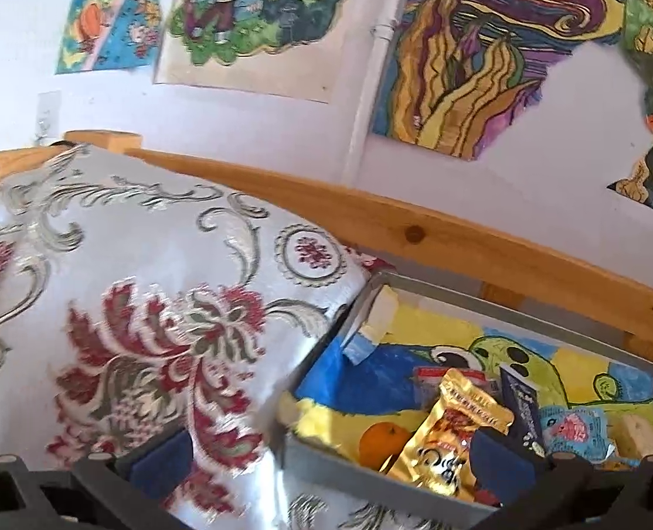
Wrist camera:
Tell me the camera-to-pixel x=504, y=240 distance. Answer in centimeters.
Seen from the camera, pixel x=504, y=240 lies at a depth of 42.1cm.
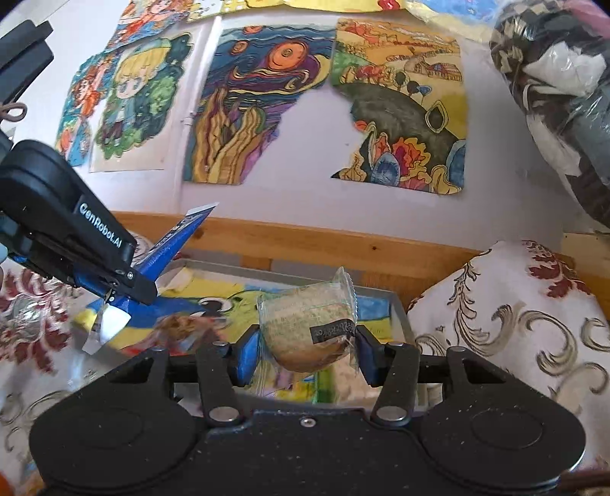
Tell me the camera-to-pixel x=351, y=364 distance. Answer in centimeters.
Seen from the camera, pixel x=351, y=364 lies at a depth of 23.9cm.
